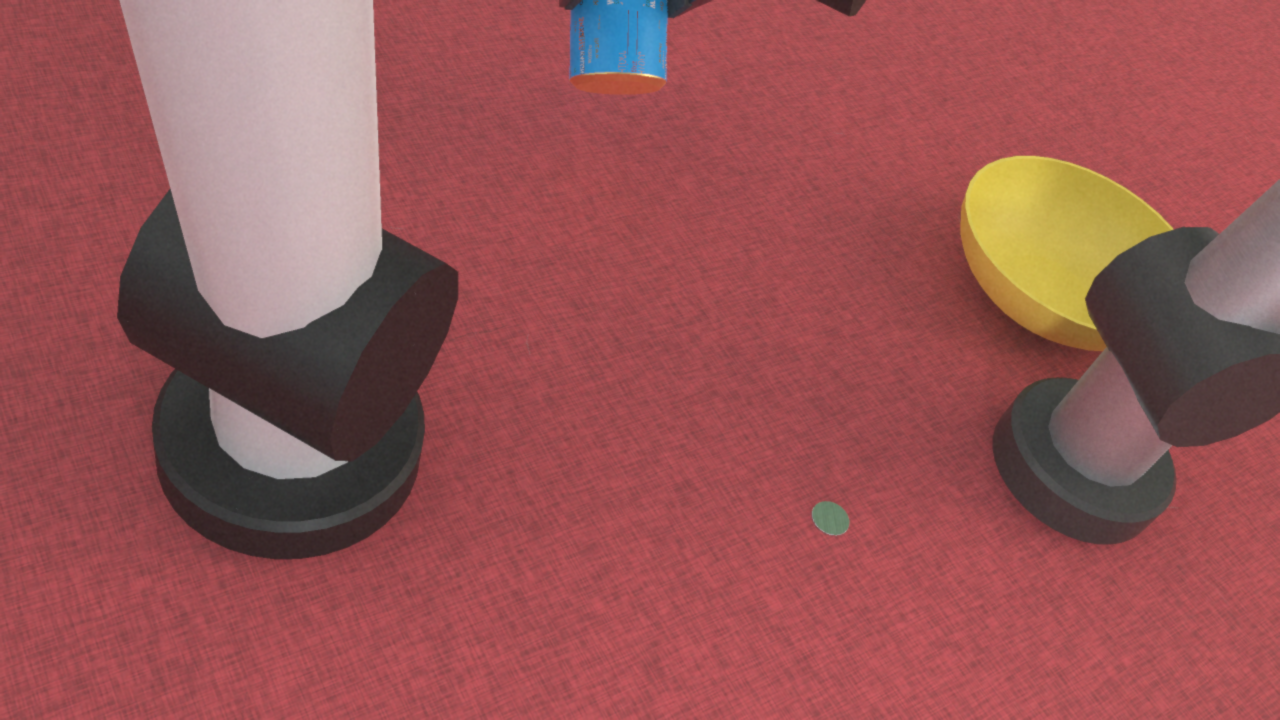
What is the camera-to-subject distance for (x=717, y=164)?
2.989 feet

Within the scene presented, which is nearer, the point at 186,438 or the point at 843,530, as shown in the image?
the point at 186,438

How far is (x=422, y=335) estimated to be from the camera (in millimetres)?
571

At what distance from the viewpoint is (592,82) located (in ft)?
2.568

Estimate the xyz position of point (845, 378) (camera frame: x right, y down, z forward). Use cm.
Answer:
(14.0, 1.3, 79.7)

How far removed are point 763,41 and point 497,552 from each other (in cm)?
58.1

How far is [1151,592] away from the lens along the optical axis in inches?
29.19

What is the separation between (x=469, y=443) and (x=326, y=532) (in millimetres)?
114

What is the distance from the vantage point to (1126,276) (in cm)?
68.0

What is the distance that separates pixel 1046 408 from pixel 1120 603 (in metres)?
0.131

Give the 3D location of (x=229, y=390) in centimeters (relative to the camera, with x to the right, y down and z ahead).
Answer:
(-18.9, 1.4, 54.0)

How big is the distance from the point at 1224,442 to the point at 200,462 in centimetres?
69.3

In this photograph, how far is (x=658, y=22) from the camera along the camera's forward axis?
0.782 m

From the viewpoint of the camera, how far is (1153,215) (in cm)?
91.0

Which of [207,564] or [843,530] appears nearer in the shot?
[207,564]

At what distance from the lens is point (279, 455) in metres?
0.588

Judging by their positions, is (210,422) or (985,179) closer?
(210,422)
